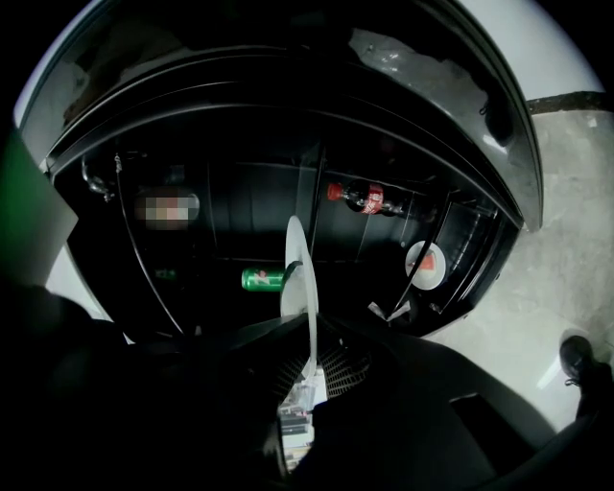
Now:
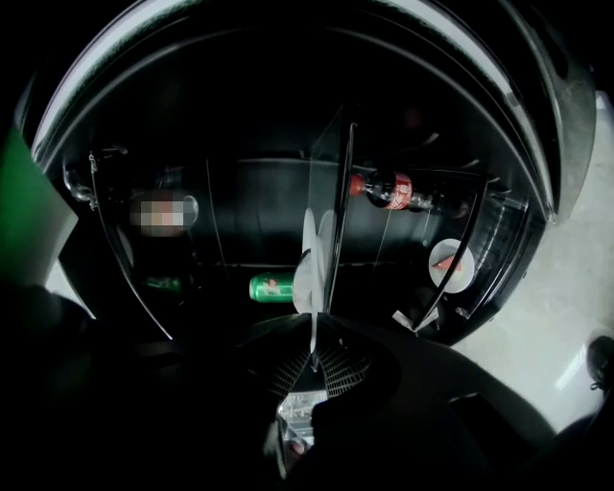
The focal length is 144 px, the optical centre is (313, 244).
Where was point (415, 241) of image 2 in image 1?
[395, 242]
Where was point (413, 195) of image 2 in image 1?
[384, 202]
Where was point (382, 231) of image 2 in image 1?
[362, 232]
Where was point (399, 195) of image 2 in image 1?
[372, 202]
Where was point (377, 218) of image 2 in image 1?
[358, 220]
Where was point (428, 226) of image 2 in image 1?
[406, 229]
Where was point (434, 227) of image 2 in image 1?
[411, 230]
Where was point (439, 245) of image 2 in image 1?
[415, 247]
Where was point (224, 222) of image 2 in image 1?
[220, 218]
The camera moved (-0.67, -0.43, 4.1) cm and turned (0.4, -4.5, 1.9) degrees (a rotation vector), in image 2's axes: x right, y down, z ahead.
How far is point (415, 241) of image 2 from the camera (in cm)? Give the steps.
In image 1: (395, 242)
Lens distortion: too large to triangulate
Estimated depth ≈ 39.9 cm
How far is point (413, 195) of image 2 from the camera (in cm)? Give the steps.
In image 1: (384, 202)
Lens distortion: too large to triangulate
Estimated depth ≈ 18.4 cm
